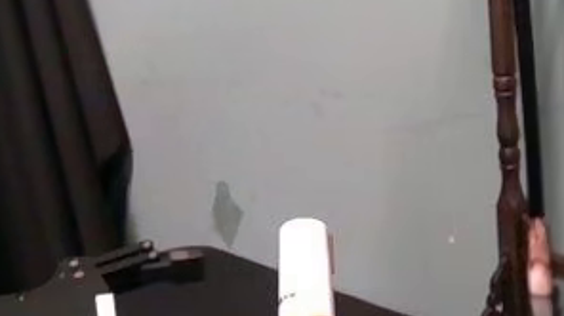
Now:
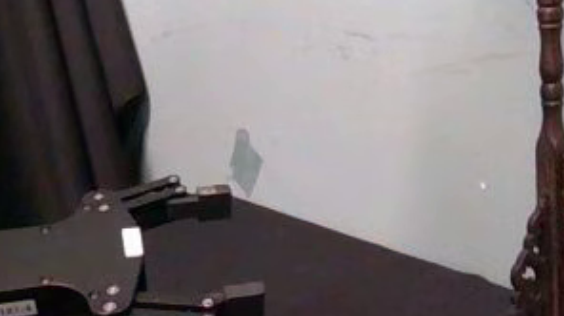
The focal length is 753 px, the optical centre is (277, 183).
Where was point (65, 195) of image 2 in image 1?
[50, 248]
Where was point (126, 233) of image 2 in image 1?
[100, 299]
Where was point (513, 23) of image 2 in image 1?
[475, 86]
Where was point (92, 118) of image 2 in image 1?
[75, 172]
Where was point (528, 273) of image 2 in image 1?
out of view
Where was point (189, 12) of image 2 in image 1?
[169, 69]
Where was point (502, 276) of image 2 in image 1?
out of view
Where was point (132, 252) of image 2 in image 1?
out of view
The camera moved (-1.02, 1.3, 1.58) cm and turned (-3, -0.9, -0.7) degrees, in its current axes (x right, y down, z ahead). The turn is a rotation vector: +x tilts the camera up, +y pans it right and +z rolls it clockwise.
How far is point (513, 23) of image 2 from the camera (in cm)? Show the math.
In image 1: (475, 86)
Lens distortion: small
Corrected for the turn = (475, 86) rotated by (3, 0.9, 0.7) degrees = (491, 48)
Parallax in y = 48 - 23 = 25 px
Pixels from centre = 48 - 183 = -135 px
Depth = (focal length * move down - pixels from centre * move ahead) / parallax = (753 * 1.3 - (-135) * 1.58) / 25 = (978.9 - (-213.3)) / 25 = 1192.2 / 25 = 47.7 cm
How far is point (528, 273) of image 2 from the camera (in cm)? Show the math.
In image 1: out of view, so can't triangulate
Depth by eye ~ 41.2 cm
